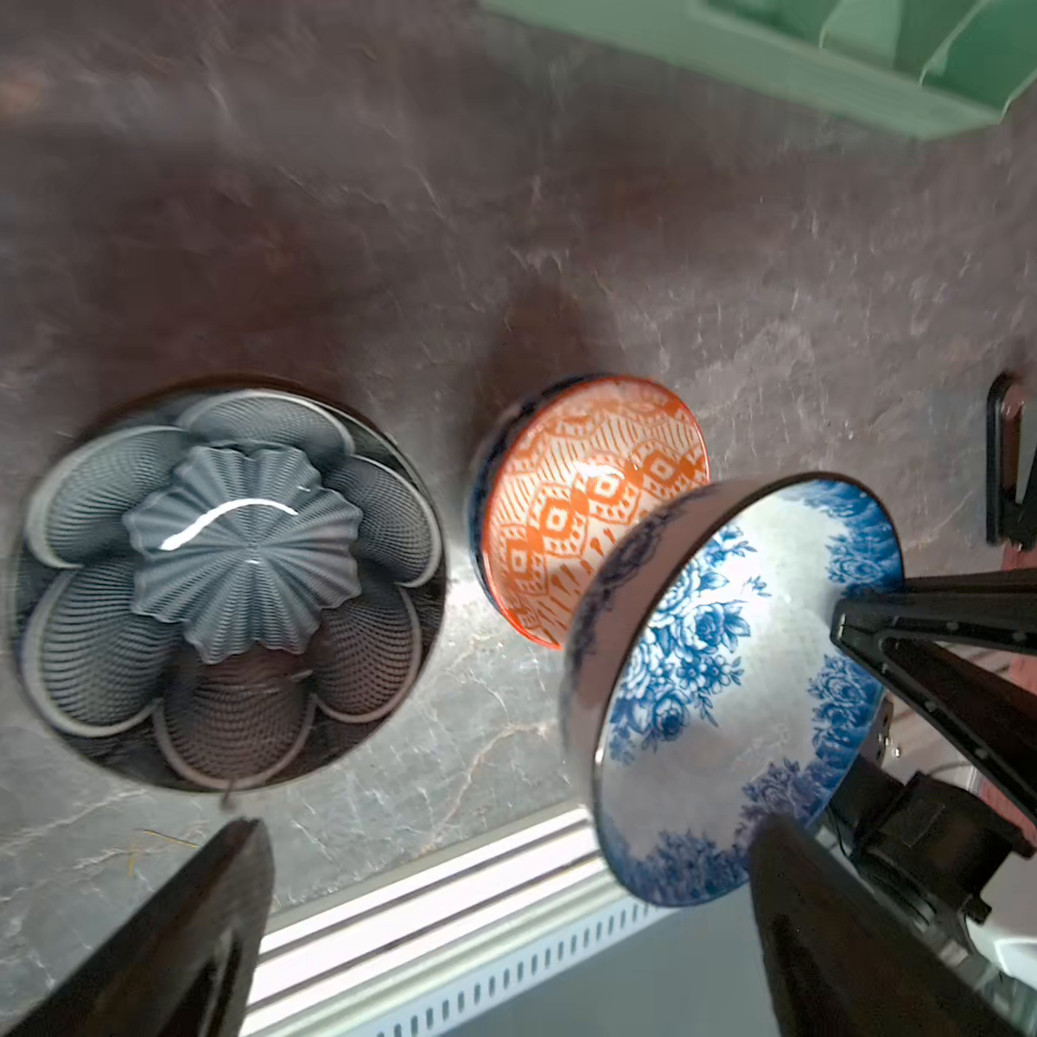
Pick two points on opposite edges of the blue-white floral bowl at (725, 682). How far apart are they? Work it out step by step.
Physical span ~ 11.3 cm
Edge pixels: (678, 908), (760, 478)
Span in pixels = sqrt((760 - 678)**2 + (908 - 478)**2) = 438 px
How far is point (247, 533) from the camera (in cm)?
20.2
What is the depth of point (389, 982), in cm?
35.6
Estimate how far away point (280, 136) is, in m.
0.229
